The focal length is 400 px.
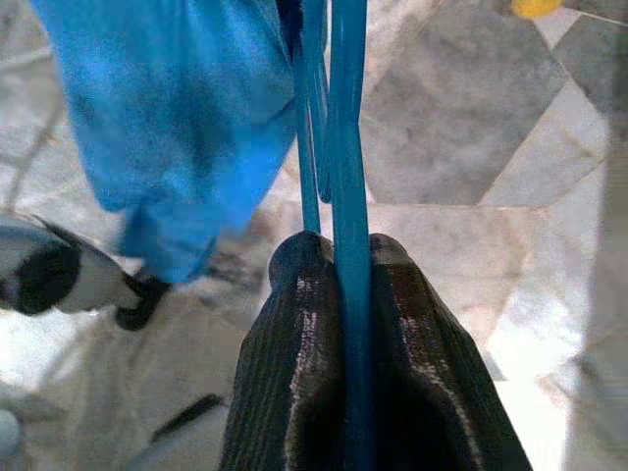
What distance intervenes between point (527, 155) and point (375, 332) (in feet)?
2.536

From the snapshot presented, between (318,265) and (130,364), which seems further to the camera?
(130,364)

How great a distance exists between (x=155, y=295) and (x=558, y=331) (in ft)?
2.313

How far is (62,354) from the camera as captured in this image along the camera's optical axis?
2.438 feet

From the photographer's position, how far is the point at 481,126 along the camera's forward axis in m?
0.741

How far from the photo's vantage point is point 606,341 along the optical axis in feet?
2.178

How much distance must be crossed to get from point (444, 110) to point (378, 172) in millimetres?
176

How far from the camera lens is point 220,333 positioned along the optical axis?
2.335 feet

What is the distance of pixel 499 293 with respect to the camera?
69.1 centimetres

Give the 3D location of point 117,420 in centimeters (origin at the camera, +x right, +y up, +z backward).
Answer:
(-34.9, -33.6, -70.6)

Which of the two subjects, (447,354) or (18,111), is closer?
(447,354)

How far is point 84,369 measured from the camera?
0.732 m

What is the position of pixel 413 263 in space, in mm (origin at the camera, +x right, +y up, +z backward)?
(19, -6, -76)

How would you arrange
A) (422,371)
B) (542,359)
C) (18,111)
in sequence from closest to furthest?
(422,371) → (542,359) → (18,111)

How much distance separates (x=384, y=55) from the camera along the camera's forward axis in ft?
2.598

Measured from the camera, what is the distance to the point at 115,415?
2.324ft

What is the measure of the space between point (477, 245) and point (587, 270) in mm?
189
